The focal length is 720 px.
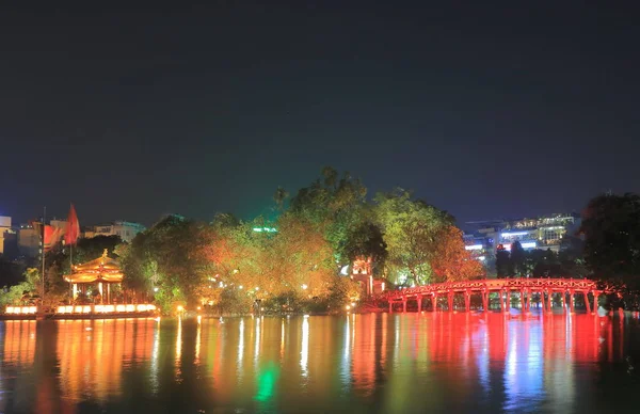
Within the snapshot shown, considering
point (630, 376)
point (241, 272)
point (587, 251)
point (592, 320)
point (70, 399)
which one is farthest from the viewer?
point (241, 272)

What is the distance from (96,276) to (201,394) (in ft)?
185

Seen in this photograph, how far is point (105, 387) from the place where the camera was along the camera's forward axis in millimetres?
19953

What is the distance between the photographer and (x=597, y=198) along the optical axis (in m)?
45.9

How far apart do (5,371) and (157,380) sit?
245 inches

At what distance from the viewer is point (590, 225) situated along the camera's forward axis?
1767 inches

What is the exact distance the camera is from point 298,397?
1852 centimetres

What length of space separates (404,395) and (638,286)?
28643mm

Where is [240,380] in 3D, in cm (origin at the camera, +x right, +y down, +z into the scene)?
(-236, 515, 2144)

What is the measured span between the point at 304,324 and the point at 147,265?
25.7m

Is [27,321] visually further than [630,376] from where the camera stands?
Yes

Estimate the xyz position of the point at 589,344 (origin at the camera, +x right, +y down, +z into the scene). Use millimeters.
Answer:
(12740, 6483, 34125)

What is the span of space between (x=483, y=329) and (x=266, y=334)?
1443cm

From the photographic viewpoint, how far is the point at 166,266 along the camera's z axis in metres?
68.0

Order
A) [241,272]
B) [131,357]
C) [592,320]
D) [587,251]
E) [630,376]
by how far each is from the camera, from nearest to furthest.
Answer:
1. [630,376]
2. [131,357]
3. [587,251]
4. [592,320]
5. [241,272]

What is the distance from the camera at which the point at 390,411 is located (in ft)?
54.4

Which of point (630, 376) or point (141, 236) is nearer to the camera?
point (630, 376)

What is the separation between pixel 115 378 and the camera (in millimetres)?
21844

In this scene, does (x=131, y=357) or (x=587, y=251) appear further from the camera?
(x=587, y=251)

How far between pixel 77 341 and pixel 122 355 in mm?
8752

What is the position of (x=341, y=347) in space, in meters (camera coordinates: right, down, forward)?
(0.98, 6.26, 32.22)

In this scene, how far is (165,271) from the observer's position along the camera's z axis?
68.2m

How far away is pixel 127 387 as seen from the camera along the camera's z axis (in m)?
20.0
